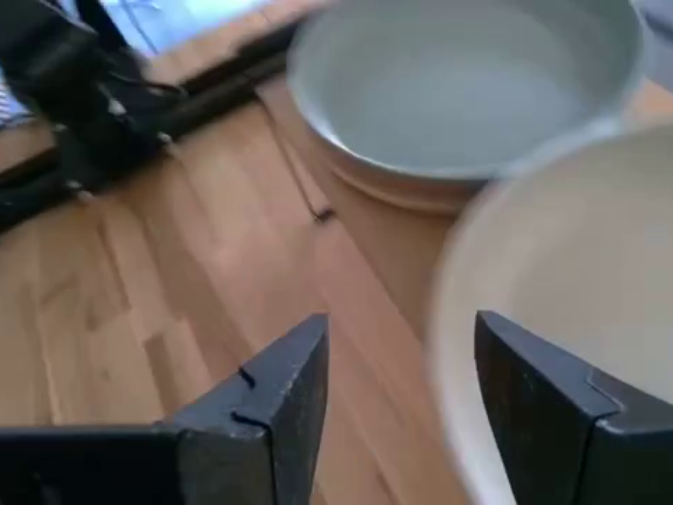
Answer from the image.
**Question:** Please compare the spot at <415, 253> and the whitish plate at <647, 281> and say which is nearer to the camera.
**Answer:** the whitish plate at <647, 281>

**Question:** Please compare the spot at <101, 91> and the spot at <274, 436> and say which is nearer to the camera.
**Answer:** the spot at <274, 436>

**Question:** Please compare the spot at <279, 368> and the spot at <27, 265> and say which is nearer to the camera.
**Answer:** the spot at <279, 368>

**Question:** Please compare the spot at <595, 284> and the spot at <35, 305> and say which is nearer to the camera.
**Answer:** the spot at <595, 284>

**Question:** Tell me the distance between the whitish plate at <647, 281> and the spot at <595, 284>. (in centimeters)
**Answer:** 2 cm

